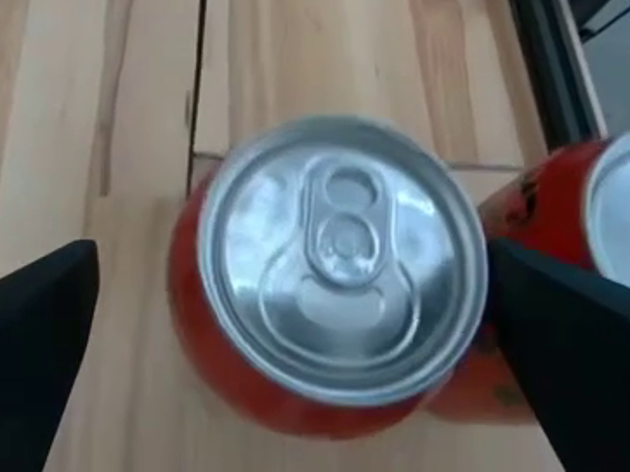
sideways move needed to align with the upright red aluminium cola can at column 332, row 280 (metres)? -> 0.005 metres to the right.
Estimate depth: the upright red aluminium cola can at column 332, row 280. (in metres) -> 0.098 metres.
